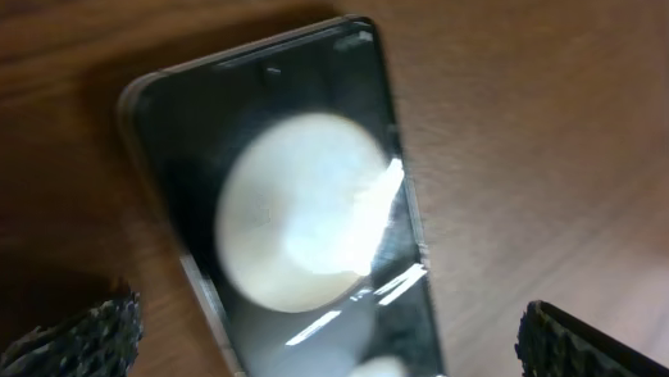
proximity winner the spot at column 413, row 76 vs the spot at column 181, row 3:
The spot at column 181, row 3.
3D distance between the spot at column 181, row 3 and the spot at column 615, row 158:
22.5 cm.
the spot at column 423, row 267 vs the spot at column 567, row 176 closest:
The spot at column 423, row 267.
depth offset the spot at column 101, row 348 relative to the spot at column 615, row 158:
-13.5 cm.
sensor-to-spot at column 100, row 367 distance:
8.4 cm.
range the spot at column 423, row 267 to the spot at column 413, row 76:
6.3 cm.
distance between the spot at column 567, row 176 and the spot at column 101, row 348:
19.5 cm.
